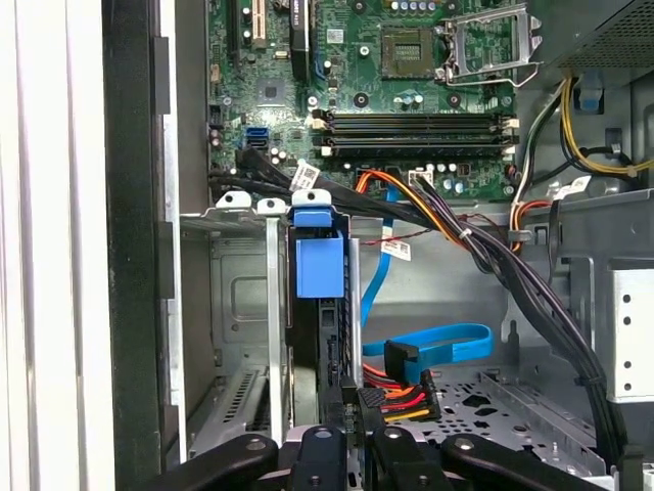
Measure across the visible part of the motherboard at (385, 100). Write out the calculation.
Actual span ≈ 24.4 cm
Edges: (208, 100), (513, 100)
Apparent span = 513 - 208 = 305 px
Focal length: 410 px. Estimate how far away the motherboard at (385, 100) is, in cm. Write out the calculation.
Distance from the camera = focal length · actual span / apparent span = 410 · 24.4 / 305 = 32.8 cm
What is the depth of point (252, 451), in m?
0.103
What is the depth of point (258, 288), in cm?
33.2
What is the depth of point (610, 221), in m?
0.228
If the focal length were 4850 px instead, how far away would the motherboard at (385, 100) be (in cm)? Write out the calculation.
Distance from the camera = focal length · actual span / apparent span = 4850 · 24.4 / 305 = 388.0 cm
